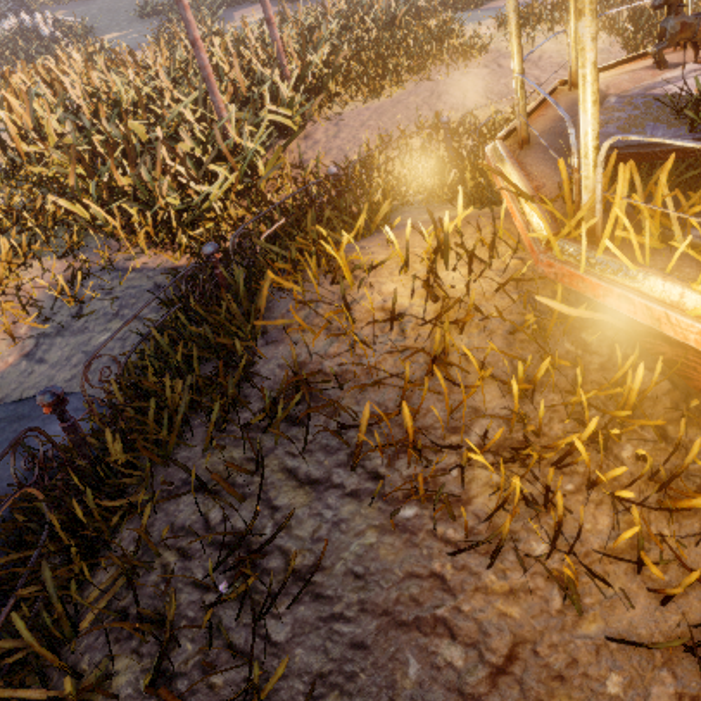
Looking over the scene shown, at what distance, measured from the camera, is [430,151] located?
7319mm

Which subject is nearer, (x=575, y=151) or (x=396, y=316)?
(x=575, y=151)

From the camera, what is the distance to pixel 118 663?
2.86 m

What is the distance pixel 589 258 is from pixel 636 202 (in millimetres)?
369

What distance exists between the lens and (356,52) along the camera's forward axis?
1083 cm

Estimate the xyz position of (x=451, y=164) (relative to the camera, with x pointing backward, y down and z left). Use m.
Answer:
(-7.63, -2.70, -1.48)

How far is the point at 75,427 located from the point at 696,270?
13.0 ft

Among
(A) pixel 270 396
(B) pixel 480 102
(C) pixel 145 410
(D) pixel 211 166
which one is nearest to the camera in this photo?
(A) pixel 270 396

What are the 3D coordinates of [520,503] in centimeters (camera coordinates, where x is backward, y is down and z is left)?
(-296, 80, -92)

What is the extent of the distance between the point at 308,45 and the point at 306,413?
34.9ft

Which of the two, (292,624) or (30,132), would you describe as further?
(30,132)

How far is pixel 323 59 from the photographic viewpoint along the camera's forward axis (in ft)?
34.5

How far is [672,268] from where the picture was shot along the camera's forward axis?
2617 mm

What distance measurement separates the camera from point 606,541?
2.64m

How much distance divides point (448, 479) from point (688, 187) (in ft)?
12.9

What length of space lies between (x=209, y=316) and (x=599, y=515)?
3294 millimetres

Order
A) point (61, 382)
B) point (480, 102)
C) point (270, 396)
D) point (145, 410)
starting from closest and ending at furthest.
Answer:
point (270, 396) → point (145, 410) → point (61, 382) → point (480, 102)

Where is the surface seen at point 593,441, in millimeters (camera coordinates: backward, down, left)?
(-2967, 490, -1341)

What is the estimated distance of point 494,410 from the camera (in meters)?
3.31

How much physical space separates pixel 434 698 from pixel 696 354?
2151mm

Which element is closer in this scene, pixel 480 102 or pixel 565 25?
pixel 480 102

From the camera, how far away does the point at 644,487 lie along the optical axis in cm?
284

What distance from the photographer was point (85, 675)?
2946 millimetres
